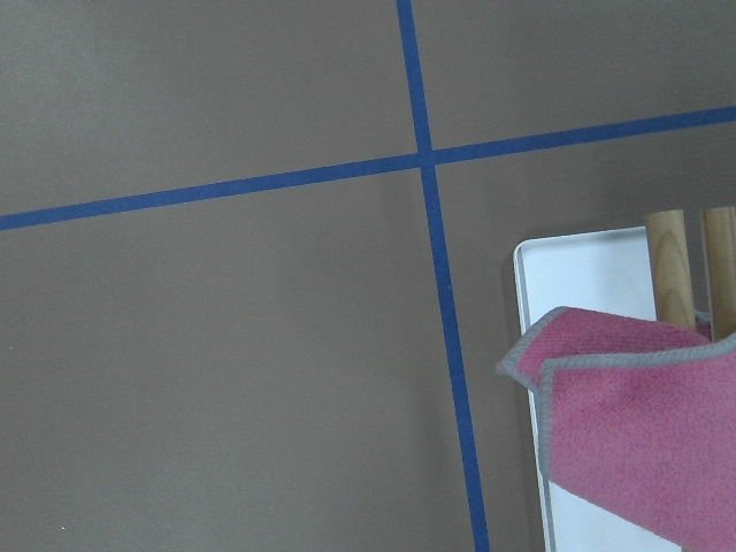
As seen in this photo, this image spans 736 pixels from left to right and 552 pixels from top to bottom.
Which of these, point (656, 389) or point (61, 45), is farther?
point (61, 45)

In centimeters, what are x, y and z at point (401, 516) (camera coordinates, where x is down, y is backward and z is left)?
(16.3, -36.6, -2.3)

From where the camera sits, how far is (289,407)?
36.9cm

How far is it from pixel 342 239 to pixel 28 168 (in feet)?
0.75

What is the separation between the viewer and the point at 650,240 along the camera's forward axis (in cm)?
23.1

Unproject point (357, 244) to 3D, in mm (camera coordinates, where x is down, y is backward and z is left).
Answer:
(-24, -367, 8)

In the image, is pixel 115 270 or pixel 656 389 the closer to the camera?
pixel 656 389

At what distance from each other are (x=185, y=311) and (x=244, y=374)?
6.0cm

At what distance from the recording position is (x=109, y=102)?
14.71 inches

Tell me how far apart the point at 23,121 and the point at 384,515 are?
14.73 inches

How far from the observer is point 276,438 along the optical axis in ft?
1.21

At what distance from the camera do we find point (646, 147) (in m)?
0.36

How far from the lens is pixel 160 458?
14.66 inches

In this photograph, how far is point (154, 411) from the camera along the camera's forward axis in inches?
14.67

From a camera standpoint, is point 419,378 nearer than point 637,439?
No

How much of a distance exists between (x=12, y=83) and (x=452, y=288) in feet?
1.12

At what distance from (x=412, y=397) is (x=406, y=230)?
0.11 m

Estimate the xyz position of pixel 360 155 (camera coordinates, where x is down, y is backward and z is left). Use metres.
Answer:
(-0.085, -0.366, 0.006)

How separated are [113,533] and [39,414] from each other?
0.10 meters

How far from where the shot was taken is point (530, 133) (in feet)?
1.19

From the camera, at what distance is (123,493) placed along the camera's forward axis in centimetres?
37.4
